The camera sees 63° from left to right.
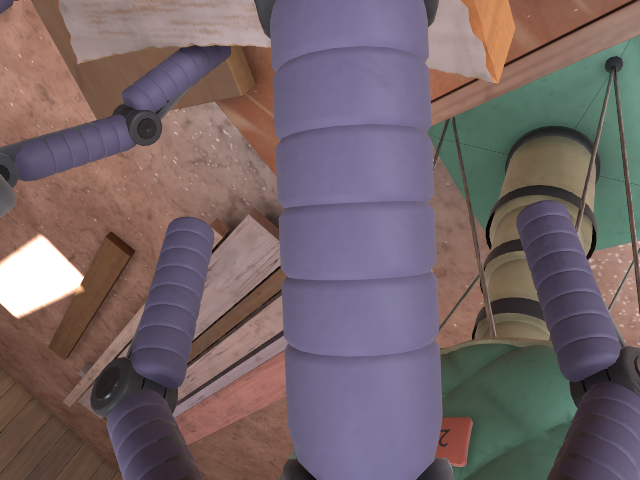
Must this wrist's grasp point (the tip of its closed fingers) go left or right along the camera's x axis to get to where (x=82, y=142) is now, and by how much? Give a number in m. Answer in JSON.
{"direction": "left", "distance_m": 0.094}

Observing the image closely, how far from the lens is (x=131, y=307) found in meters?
2.552

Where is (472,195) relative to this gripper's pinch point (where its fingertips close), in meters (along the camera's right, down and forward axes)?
(0.332, -0.076, 1.048)

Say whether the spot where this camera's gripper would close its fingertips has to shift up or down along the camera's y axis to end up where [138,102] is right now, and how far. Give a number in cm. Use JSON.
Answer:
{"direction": "up", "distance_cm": 2.7}

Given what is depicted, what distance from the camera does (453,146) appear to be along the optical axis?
1124 millimetres

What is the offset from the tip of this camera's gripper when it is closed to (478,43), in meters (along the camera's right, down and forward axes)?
(0.038, -0.035, 0.027)

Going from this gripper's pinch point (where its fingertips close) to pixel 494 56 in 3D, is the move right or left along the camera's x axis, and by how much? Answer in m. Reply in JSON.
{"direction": "right", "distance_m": 0.045}

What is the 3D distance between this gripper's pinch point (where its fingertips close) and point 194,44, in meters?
0.104

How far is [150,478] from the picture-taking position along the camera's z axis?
0.327 feet

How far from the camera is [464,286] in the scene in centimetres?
161.7

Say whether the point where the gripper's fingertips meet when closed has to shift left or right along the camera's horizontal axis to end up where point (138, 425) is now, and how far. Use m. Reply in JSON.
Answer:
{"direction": "left", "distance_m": 0.048}

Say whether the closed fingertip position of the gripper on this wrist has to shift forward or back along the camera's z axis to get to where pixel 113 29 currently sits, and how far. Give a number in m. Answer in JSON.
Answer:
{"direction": "forward", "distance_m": 0.079}

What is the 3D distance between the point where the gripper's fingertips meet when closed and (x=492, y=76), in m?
0.062

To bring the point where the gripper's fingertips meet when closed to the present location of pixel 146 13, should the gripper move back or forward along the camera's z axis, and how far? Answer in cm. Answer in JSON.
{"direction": "forward", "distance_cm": 6.6}

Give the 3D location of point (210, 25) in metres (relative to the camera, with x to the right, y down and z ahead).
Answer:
(-0.039, -0.077, 0.189)

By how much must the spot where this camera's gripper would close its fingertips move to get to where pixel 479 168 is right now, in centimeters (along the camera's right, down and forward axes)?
(33.3, -13.0, 100.1)

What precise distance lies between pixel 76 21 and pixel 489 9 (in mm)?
161

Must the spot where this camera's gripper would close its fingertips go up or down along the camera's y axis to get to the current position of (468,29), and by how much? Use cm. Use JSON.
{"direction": "up", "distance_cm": 3.8}
